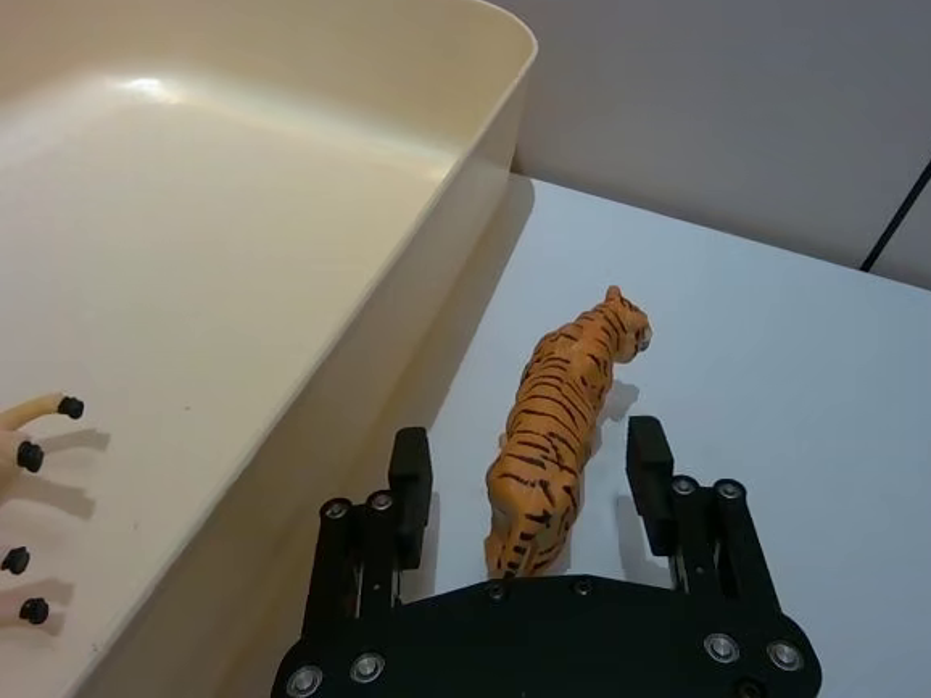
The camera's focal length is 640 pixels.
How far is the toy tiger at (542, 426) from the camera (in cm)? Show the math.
True size ≈ 2.2 cm
Opposite edges: (509, 412), (589, 446)
Apparent size = √((589 − 509)² + (446 − 412)²) = 87 px
Distance = focal length × true size ÷ apparent size = 640 × 2.2 ÷ 87 = 16.2 cm
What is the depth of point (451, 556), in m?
0.188
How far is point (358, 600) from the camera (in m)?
0.128
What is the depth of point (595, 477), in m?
0.212
